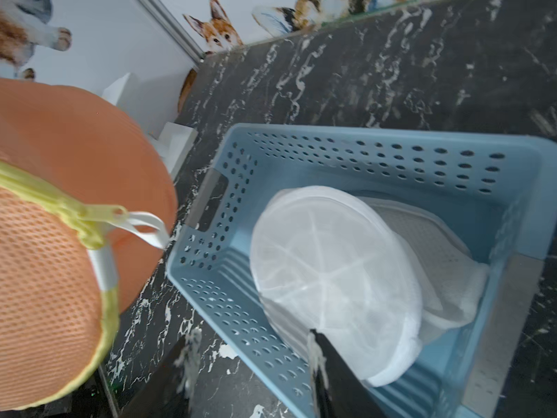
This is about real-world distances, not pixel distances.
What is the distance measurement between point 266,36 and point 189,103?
0.801 feet

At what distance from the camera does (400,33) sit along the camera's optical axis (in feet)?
1.093

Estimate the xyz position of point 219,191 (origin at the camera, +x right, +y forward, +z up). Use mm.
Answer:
(-90, 338, 24)

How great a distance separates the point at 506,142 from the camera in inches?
6.43

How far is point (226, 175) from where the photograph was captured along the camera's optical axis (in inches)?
12.79

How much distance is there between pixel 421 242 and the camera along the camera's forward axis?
8.24 inches

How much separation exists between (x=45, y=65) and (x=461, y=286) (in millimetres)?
759

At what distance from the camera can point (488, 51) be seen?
0.270 metres

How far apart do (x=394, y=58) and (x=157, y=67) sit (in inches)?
23.31

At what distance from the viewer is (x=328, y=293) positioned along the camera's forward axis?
0.734 ft

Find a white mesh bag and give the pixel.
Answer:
(327, 260)

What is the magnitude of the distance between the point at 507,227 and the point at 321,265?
0.134 metres

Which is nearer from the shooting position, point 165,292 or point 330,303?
point 330,303

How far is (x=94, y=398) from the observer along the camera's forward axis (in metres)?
0.401

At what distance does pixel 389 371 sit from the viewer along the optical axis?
176mm

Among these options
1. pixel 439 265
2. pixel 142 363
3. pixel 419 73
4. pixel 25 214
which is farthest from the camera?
pixel 142 363

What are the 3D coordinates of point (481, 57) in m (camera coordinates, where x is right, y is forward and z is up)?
(0.209, 0.272, 0.147)

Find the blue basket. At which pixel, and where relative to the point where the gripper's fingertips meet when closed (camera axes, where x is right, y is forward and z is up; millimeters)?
(363,151), offset (93, 149, 105)

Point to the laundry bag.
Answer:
(18, 253)

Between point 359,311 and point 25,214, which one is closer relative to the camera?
point 25,214
